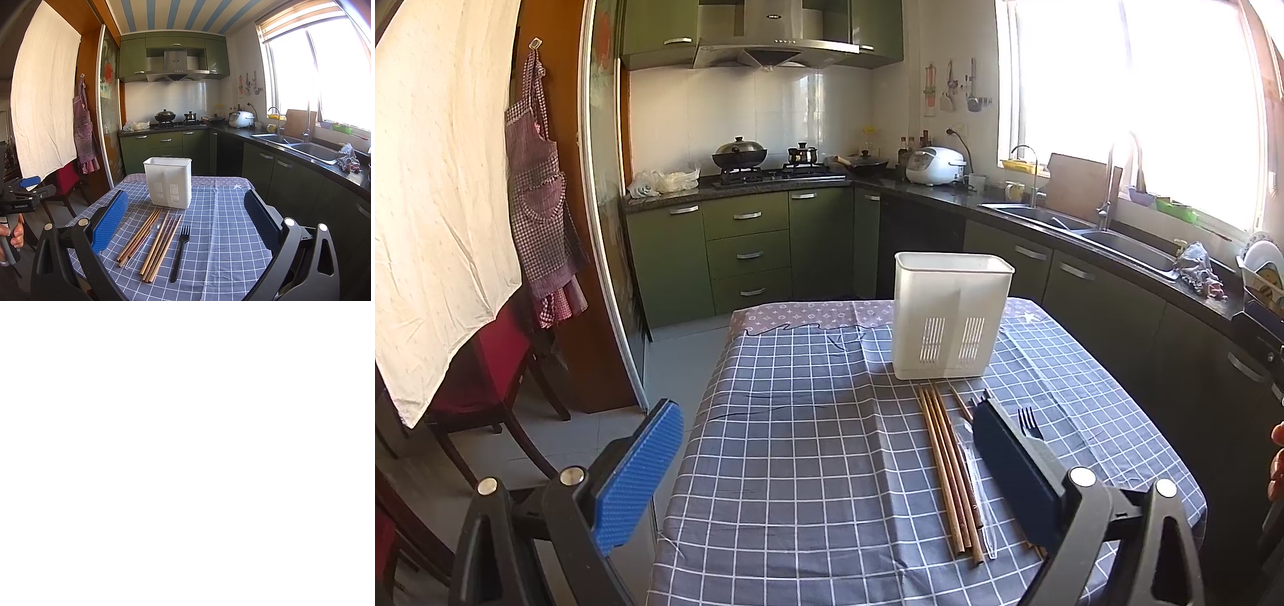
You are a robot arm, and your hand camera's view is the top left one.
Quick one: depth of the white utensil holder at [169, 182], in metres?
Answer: 0.421 metres
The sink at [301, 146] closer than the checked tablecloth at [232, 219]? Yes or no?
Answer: no
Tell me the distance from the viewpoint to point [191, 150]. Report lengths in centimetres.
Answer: 205.5 centimetres
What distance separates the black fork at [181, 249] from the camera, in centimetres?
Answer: 28.3 centimetres
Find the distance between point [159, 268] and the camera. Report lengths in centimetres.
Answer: 23.1 centimetres
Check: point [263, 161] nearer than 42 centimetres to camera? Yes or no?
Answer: no
